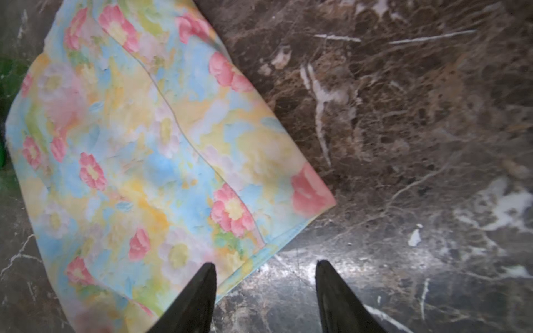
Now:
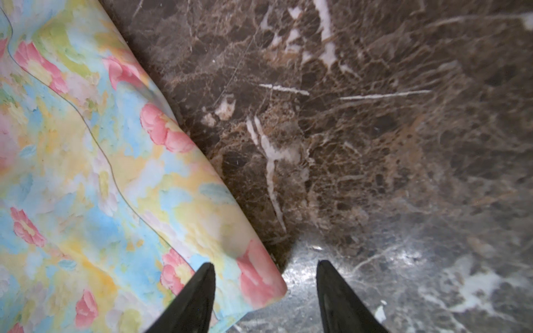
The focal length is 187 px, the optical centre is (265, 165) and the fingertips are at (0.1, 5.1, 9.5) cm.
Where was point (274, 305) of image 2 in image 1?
[315, 233]
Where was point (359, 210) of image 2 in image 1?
[401, 142]
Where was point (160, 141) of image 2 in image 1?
[226, 83]
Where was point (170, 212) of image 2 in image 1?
[232, 143]
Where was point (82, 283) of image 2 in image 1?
[136, 222]
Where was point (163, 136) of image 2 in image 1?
[229, 78]
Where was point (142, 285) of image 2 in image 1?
[194, 220]
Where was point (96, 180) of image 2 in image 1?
[158, 128]
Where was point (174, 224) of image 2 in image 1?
[234, 155]
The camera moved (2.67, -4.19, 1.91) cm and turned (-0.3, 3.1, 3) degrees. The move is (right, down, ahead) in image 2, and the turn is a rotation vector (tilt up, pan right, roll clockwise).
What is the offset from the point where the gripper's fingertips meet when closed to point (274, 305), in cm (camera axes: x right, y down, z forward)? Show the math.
Match in image 1: (315, 233)
Lens distortion: small
Corrected for the turn = (315, 233) rotated by (0.3, -3.1, -3) degrees = (308, 229)
Parallax in y = 229 - 305 = -76 px
Pixels from centre = 229 - 165 = 64 px
Depth = (focal length * move down - pixels from centre * move ahead) / parallax = (187 * (-4.19) - 64 * 1.91) / (-76) = (-783.53 - 122.24) / (-76) = -905.77 / (-76) = 11.9 cm
Right of the camera: about 0.6 cm
Down from the camera: about 8.3 cm
Offset = (right, down, depth) - fingertips = (0.6, 8.3, 11.9) - (0.1, 5.1, 9.5) = (0.5, 3.2, 2.4) cm
Between the fingers? no
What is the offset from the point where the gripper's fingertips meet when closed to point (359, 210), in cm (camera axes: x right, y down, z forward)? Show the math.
Match in image 1: (401, 142)
Lens distortion: small
Corrected for the turn = (401, 142) rotated by (0.3, -3.1, -3) degrees = (385, 135)
Parallax in y = 135 - 210 = -75 px
Pixels from centre = 135 - 165 = -30 px
Depth = (focal length * move down - pixels from centre * move ahead) / parallax = (187 * (-4.19) - (-30) * 1.91) / (-75) = (-783.53 - (-57.3)) / (-75) = -726.23 / (-75) = 9.7 cm
Right of the camera = (x - centre x) * depth / focal length = (359 - 265) * 9.7 / 187 = 4.9 cm
Down from the camera = (y - centre y) * depth / focal length = (210 - 165) * 9.7 / 187 = 2.3 cm
Offset = (right, down, depth) - fingertips = (4.9, 2.3, 9.7) - (0.1, 5.1, 9.5) = (4.8, -2.8, 0.2) cm
Between the fingers? no
